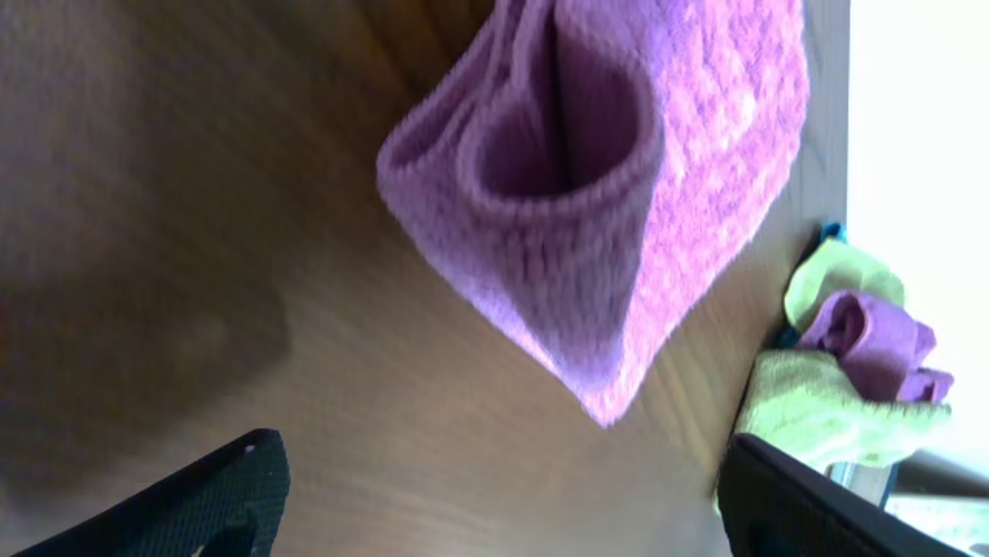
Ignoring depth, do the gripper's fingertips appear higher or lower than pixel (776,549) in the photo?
Higher.
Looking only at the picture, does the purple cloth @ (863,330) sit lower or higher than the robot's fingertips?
Higher.
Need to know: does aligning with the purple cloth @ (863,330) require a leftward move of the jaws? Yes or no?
No.
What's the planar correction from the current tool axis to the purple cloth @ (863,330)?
12.1 in to the right and 5.9 in down.
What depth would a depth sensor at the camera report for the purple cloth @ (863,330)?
16.5 in.
